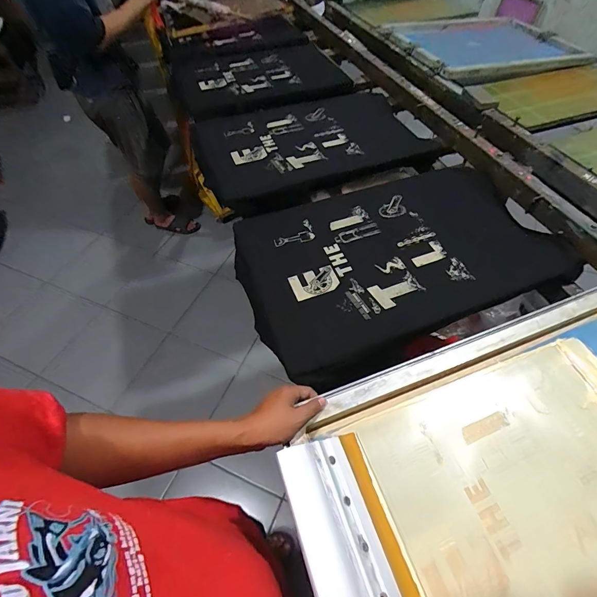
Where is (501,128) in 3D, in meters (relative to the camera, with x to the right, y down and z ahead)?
(0.576, -0.484, 0.934)

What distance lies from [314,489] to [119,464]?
9.06 inches

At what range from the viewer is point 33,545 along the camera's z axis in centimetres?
20.4

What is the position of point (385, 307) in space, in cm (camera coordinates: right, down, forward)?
(16.4, 1.6, 64.4)

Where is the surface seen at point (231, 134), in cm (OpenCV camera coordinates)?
(-19.7, -48.3, 100.7)

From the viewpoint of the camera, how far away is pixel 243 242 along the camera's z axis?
74.5 cm

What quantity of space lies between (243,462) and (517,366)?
1.006m

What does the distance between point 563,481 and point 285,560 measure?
0.950 m

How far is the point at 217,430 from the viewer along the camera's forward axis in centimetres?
45.0

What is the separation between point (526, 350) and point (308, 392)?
0.382m

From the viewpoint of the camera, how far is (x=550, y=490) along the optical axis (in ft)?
1.514

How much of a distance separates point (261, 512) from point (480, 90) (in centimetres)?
156.7

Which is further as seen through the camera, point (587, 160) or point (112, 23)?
point (112, 23)

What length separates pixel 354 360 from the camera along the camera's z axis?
0.585 meters

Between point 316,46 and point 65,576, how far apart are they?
66.25 inches

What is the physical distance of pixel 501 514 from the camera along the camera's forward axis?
0.451 metres

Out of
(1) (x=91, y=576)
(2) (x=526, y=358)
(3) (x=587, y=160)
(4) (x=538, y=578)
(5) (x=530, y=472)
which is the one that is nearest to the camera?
(1) (x=91, y=576)

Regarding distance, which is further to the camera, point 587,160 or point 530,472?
point 587,160

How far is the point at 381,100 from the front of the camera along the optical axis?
3.771 feet

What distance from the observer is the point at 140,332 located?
2.076 metres

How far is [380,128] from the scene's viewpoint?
1.146 m

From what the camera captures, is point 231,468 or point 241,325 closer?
point 231,468

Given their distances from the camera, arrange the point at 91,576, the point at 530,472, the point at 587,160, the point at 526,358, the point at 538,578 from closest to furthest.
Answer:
1. the point at 91,576
2. the point at 538,578
3. the point at 530,472
4. the point at 526,358
5. the point at 587,160
